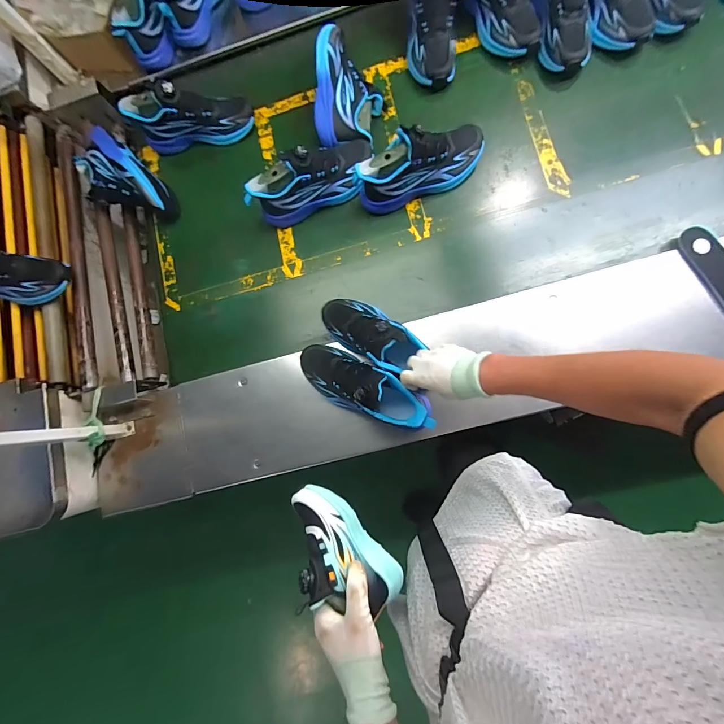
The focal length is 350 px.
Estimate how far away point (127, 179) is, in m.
0.80
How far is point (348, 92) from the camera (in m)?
0.74
